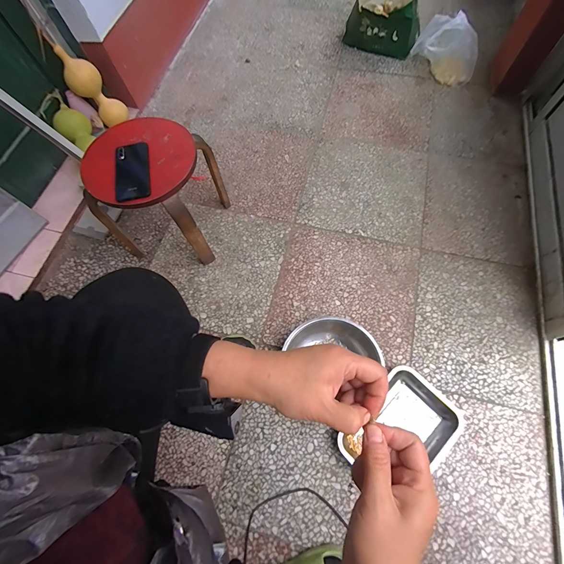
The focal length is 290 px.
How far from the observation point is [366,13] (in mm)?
1184

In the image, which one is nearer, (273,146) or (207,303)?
(207,303)

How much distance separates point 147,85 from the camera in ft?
4.202

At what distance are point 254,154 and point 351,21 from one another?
0.782 meters

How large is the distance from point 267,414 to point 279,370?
1.795 ft

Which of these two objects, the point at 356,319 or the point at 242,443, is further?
the point at 356,319

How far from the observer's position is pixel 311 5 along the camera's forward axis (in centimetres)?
152.2

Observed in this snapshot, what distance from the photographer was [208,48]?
4.567 feet

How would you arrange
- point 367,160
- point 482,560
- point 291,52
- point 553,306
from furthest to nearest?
point 291,52 > point 367,160 > point 553,306 > point 482,560

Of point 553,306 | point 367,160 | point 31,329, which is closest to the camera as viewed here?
point 31,329

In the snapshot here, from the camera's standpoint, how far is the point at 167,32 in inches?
49.94

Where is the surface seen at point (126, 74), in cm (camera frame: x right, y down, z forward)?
(-60.4, -80.6, 113.5)

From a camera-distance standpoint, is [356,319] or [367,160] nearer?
[356,319]

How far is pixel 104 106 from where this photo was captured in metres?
1.021

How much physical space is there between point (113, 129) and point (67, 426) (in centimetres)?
70.7

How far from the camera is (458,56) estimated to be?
111.1cm

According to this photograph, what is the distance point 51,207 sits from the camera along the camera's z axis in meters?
0.962

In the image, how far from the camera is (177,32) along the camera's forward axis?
4.326 feet

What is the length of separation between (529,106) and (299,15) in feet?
3.823

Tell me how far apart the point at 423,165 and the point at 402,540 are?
3.628 ft

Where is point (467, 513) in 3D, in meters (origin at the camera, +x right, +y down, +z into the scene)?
(0.412, 0.514, 0.648)

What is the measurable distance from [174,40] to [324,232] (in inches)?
46.73

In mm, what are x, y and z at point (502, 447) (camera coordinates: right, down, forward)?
(521, 391, 689)
